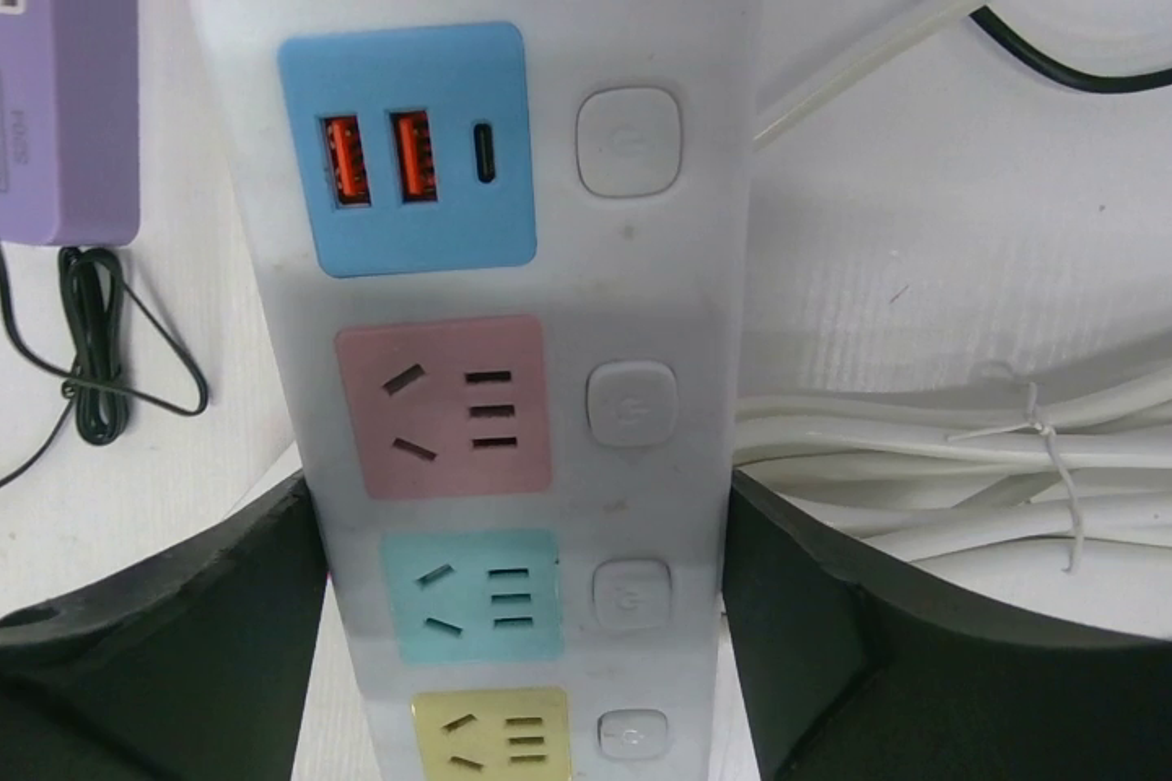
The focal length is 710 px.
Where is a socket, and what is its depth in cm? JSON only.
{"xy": [469, 581], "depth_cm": 12.5}
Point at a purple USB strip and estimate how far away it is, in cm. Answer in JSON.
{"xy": [23, 64], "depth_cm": 18.8}
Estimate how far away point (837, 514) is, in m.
0.172
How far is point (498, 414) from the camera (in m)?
0.111
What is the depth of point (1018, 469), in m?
0.164
